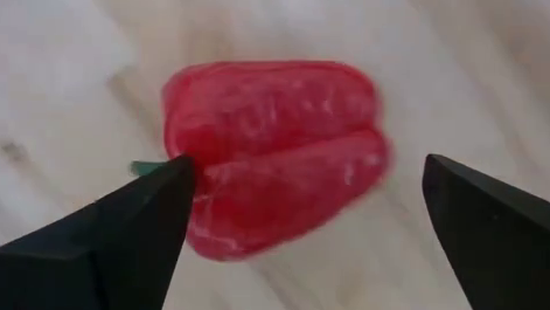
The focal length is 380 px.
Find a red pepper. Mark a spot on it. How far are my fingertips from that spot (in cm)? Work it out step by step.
Where the fingertips would meet: at (309, 171), depth ≈ 10.9 cm
Red pepper: at (276, 155), depth ≈ 12.6 cm
Forward = object depth − fingertip depth = 12.6 − 10.9 = 1.7 cm
Right of the fingertips ≈ -0.9 cm
Down from the fingertips ≈ -0.3 cm
Distance = √(forward² + right² + down²) = √(1.7² + (-0.9)² + (-0.3)²) = 1.9 cm
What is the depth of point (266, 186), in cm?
12.3
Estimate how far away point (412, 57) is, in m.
0.17
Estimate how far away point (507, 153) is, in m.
0.17
